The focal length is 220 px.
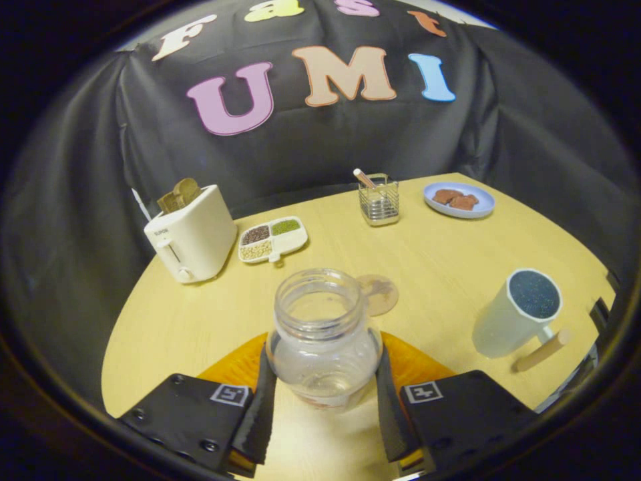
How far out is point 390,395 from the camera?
6.4 centimetres

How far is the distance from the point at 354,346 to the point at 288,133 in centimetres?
67.5

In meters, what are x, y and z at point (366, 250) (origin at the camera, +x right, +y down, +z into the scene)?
(0.080, 0.019, 0.378)

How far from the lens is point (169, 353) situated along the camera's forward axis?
23.8 cm

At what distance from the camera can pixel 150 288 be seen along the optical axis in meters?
0.380

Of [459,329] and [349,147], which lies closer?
[459,329]

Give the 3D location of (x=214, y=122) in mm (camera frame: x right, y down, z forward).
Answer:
(-333, -420, 523)

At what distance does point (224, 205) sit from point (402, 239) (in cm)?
39.5

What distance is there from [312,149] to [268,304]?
0.550m

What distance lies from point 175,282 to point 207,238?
146mm

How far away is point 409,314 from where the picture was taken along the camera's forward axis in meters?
0.252

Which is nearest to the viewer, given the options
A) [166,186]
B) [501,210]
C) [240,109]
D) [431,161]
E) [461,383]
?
[461,383]

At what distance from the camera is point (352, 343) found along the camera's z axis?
0.302ft

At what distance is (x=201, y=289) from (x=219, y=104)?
1.992ft

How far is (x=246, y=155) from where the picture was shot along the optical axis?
24.01 inches

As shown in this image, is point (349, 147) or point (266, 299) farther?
point (349, 147)

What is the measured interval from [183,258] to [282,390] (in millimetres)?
302

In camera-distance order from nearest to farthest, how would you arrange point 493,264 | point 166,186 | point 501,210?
point 493,264 < point 501,210 < point 166,186

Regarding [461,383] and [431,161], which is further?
[431,161]

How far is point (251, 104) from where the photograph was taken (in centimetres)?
51.6

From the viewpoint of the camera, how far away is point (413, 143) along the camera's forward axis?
66.9cm

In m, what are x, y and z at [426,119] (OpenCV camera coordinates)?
(0.378, -0.515, 0.618)

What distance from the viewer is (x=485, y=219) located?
16.07 inches
